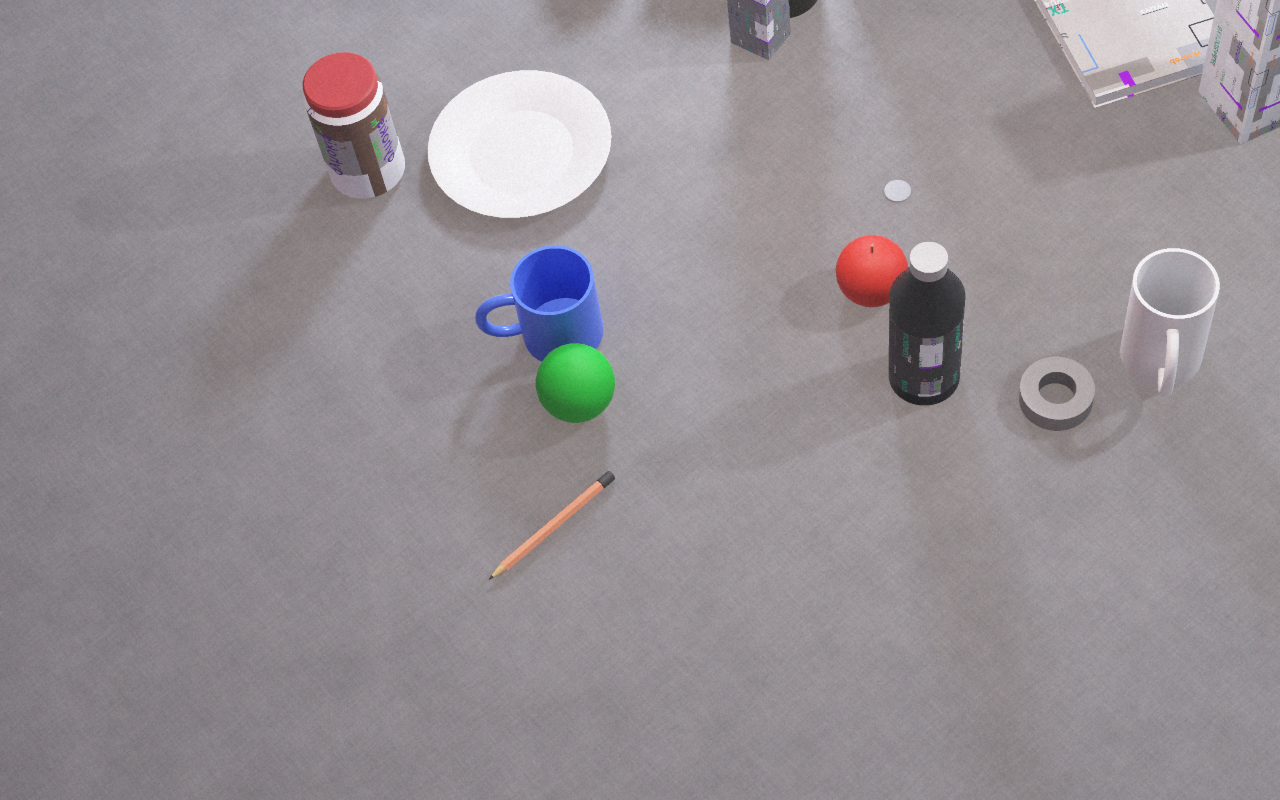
the pencil at (554, 523) distance from the plate at (519, 144) (m): 0.41
measured depth of the jar at (353, 125) (m): 1.93
deeper of the point at (980, 727) and the point at (1123, 14): point at (1123, 14)
the plate at (519, 144) depth value (m): 2.04
the jar at (353, 125) distance from the point at (980, 727) (m): 0.76
measured depth of the pencil at (554, 523) (m): 1.82
straight-line distance the point at (923, 551) to the point at (321, 701) (m): 0.51
